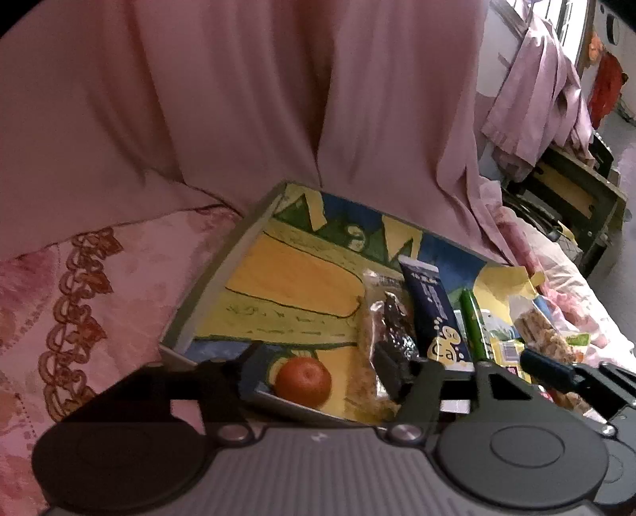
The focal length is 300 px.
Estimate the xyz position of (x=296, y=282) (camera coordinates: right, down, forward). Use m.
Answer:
(-0.021, 0.005, 0.258)

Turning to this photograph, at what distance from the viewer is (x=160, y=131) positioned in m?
0.275

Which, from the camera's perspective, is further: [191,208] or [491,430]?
[191,208]

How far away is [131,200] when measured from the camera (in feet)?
0.842

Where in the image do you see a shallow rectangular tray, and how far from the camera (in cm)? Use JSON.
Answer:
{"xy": [214, 301], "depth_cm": 21.1}

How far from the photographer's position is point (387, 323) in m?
0.213

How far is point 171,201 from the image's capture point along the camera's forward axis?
0.933ft

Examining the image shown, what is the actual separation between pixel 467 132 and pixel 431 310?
0.375m

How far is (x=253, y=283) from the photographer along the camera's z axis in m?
0.239

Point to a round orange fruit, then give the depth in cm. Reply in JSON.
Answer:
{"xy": [303, 382], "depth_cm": 16.2}

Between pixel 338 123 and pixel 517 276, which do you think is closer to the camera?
pixel 517 276

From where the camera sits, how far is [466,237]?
18.46 inches

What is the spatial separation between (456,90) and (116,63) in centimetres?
47.1

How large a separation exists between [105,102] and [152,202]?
6.14 inches

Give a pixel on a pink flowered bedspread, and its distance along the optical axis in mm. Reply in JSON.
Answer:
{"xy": [80, 286], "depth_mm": 163}

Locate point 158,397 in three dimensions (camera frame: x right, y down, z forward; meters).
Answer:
(-0.049, 0.037, 0.074)

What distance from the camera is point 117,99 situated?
23.7 centimetres

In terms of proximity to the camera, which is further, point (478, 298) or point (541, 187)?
point (541, 187)

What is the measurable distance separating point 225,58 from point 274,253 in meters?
0.236

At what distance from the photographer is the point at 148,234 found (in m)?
0.235
